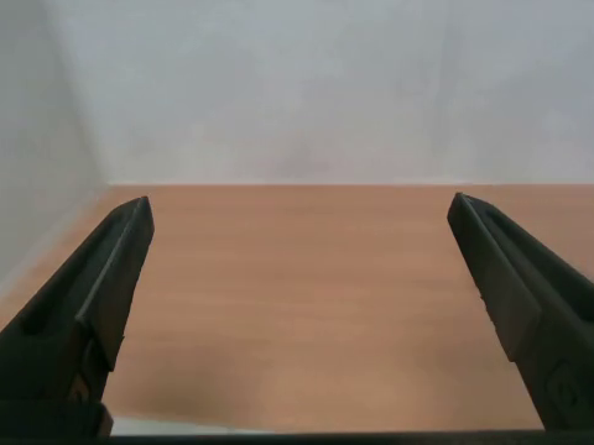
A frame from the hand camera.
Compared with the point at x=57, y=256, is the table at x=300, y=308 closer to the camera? yes
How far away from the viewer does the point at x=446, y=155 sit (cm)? 91 cm
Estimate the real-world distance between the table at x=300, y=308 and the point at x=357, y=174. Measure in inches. 17 in
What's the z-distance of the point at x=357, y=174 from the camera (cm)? 94 cm
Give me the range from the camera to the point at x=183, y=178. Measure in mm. 972 mm
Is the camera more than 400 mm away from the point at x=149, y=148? yes
